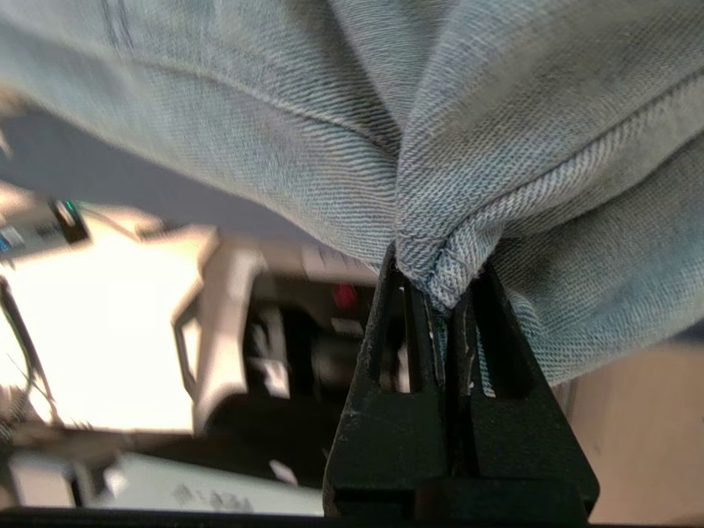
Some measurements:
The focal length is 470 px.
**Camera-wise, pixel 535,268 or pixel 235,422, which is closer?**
pixel 535,268

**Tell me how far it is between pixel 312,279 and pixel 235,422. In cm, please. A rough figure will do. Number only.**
23

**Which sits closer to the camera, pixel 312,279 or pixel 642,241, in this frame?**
pixel 642,241

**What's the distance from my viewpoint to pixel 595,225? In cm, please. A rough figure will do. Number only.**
12

